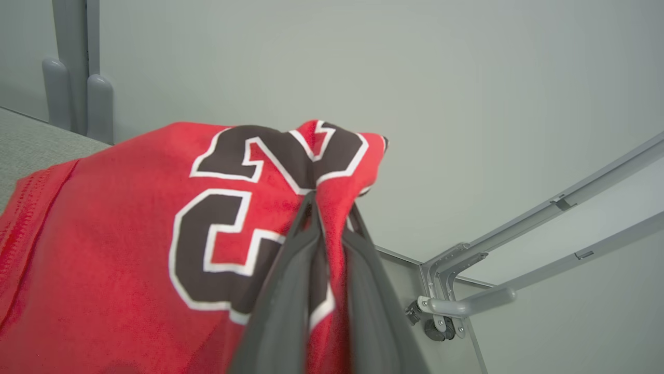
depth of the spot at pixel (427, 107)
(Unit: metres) Close to 0.502 metres.
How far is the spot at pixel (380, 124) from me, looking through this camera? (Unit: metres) The camera is 0.526 metres from the spot at pixel (380, 124).
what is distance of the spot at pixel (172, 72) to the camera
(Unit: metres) Roughly 0.434 metres from the viewpoint.
